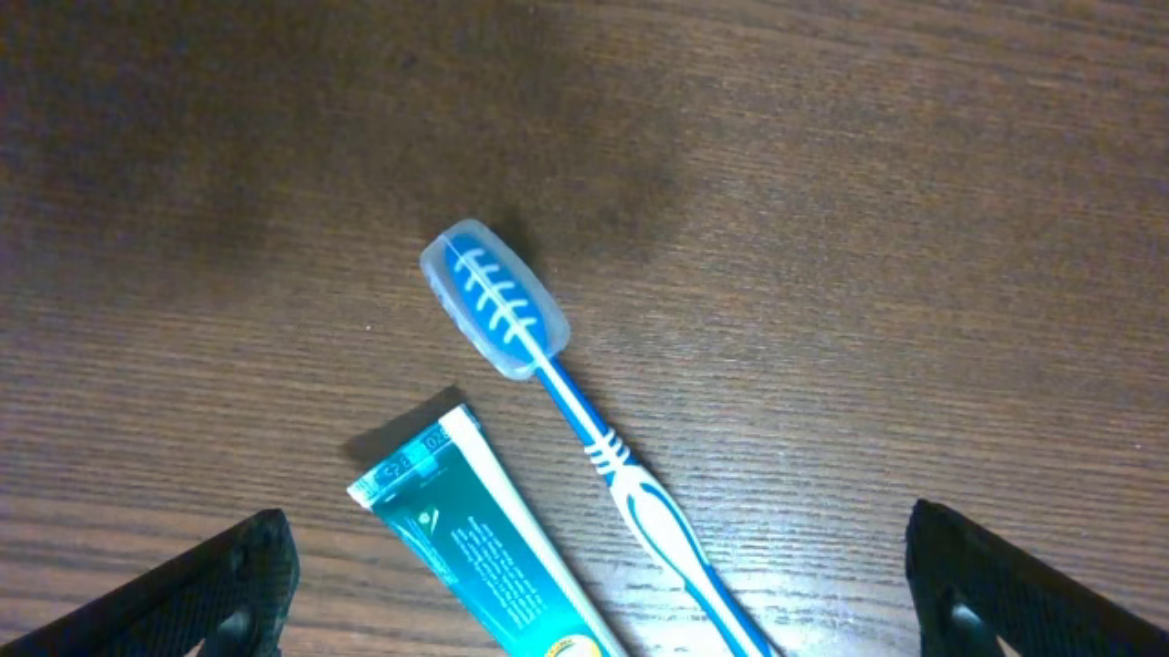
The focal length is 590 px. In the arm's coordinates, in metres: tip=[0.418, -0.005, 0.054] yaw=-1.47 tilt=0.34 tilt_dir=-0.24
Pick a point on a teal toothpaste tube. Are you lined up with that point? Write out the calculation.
Teal toothpaste tube: at (441, 493)
Going straight down, the gripper lands at: (553, 434)
Gap right in the picture ≈ -0.027 m
Gap up in the picture ≈ -0.012 m
Picture right, in the arm's axes = (cos(yaw), sin(yaw)) = (cos(-1.47), sin(-1.47)) = (0.101, -0.995)
Picture up, in the arm's axes = (-sin(yaw), cos(yaw)) = (0.995, 0.101)
Move = gap right × picture right + gap up × picture up = -0.027 × (0.101, -0.995) + (-0.012) × (0.995, 0.101) = (-0.015, 0.026) m
New position = tip + move = (0.418, -0.005) + (-0.015, 0.026) = (0.403, 0.021) m
Distance to move = √((-0.015)² + 0.026²) = 0.030 m
Lined up (within 0.02 m)? 0.030 ≥ 0.02, so no
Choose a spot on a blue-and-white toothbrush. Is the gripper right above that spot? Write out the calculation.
Blue-and-white toothbrush: at (497, 302)
Going straight down, the gripper lands at: (553, 434)
Gap right in the picture ≈ -0.012 m
Gap up in the picture ≈ 0.035 m
Picture right, in the arm's axes = (cos(yaw), sin(yaw)) = (cos(-1.47), sin(-1.47)) = (0.101, -0.995)
Picture up, in the arm's axes = (-sin(yaw), cos(yaw)) = (0.995, 0.101)
Move = gap right × picture right + gap up × picture up = -0.012 × (0.101, -0.995) + 0.035 × (0.995, 0.101) = (0.034, 0.015) m
New position = tip + move = (0.418, -0.005) + (0.034, 0.015) = (0.452, 0.010) m
Distance to move = √(0.034² + 0.015²) = 0.037 m
Lined up (within 0.02 m)? 0.037 ≥ 0.02, so no
